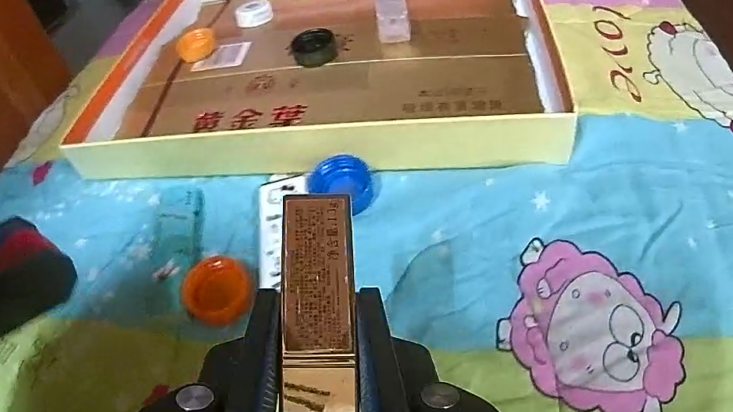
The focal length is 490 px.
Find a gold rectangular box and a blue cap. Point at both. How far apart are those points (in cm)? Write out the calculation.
Gold rectangular box: pixel (320, 284), depth ≈ 11.6 cm
Blue cap: pixel (343, 177), depth ≈ 23.2 cm
Difference in the image plane ≈ 2.8 cm
Depth difference = 23.2 - 11.6 = 11.6 cm
Distance = √(difference in the image plane² + depth difference²) = √(2.8² + 11.6²) = 11.9 cm
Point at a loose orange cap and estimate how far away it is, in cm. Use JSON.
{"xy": [216, 287], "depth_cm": 21.3}
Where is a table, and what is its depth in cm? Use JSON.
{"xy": [604, 191], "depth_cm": 20.2}
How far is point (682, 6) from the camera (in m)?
0.287
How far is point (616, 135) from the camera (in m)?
0.221
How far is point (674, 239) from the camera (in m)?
0.175
